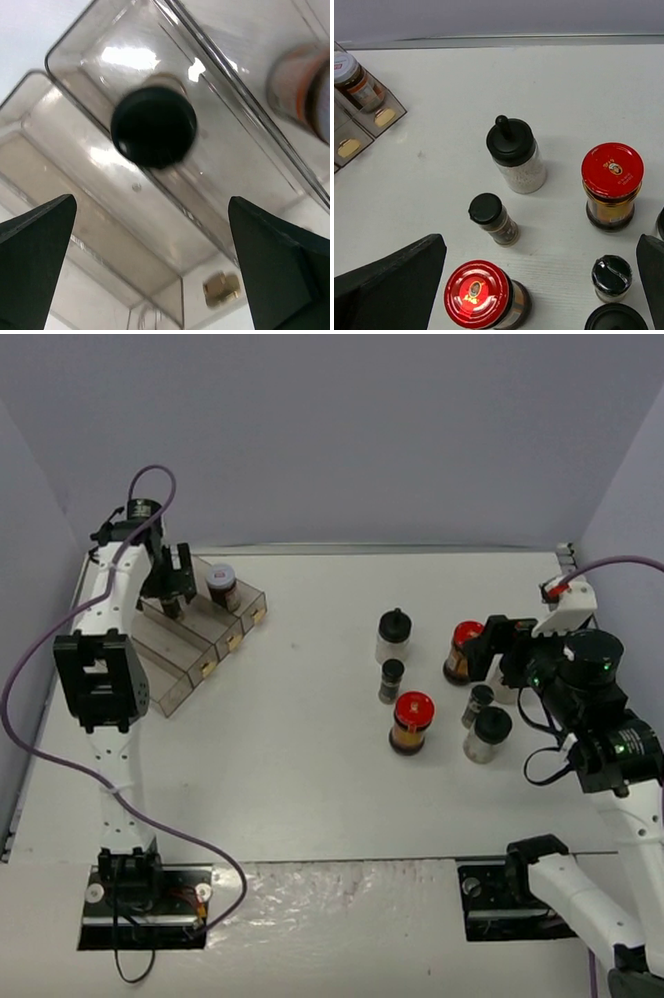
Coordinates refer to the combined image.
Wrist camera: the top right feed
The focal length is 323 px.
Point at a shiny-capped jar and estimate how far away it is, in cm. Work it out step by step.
Pixel: (611, 277)
Edges: (592, 279), (631, 279)
Size in the image = 631 - 592 = 39 px
Actual size ~ 3.9 cm
Distance = focal length * actual size / size in the image = 323 * 3.9 / 39 = 32.3 cm
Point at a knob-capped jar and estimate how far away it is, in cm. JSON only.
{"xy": [513, 151], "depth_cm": 40.5}
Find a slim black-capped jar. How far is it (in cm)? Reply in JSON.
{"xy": [492, 217], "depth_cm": 37.6}
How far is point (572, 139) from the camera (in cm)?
52.3
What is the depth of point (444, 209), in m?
0.510
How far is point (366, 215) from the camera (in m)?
0.532
